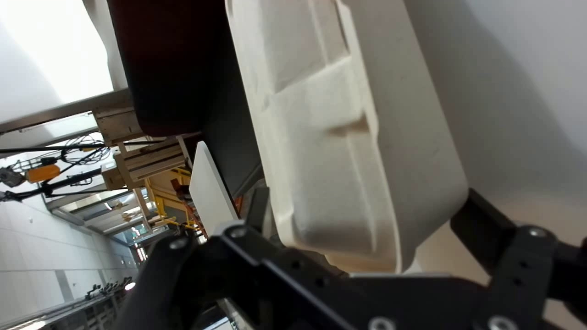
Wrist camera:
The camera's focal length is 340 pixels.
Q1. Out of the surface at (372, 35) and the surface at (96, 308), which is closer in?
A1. The surface at (372, 35) is closer to the camera.

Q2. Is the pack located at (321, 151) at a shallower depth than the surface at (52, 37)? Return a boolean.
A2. true

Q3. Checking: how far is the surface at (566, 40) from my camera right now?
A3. 15.3 cm.

